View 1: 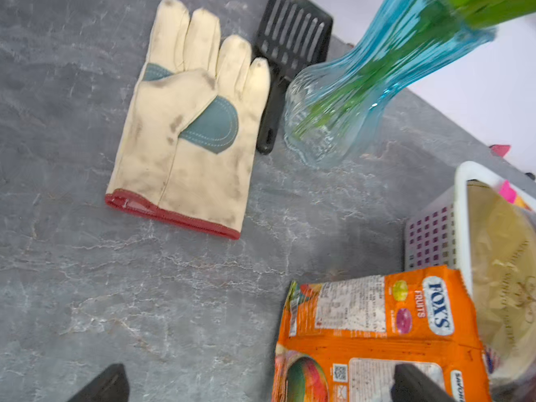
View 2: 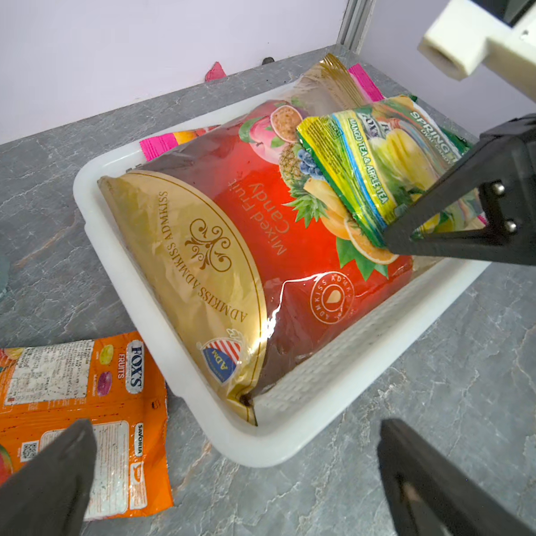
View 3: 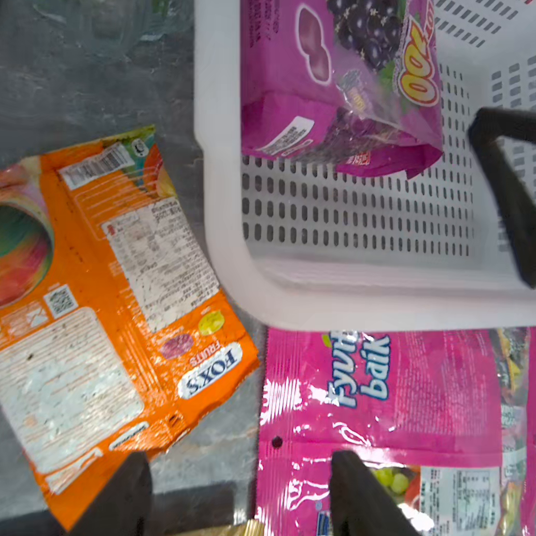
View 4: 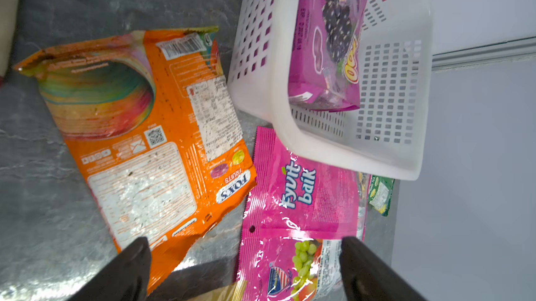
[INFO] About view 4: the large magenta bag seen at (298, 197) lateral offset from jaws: 7 cm to the right
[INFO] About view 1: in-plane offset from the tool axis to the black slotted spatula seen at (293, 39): 5 cm to the right; 13 cm up
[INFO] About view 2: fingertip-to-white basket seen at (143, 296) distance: 13 cm
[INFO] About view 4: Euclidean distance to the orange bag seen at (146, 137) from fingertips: 9 cm
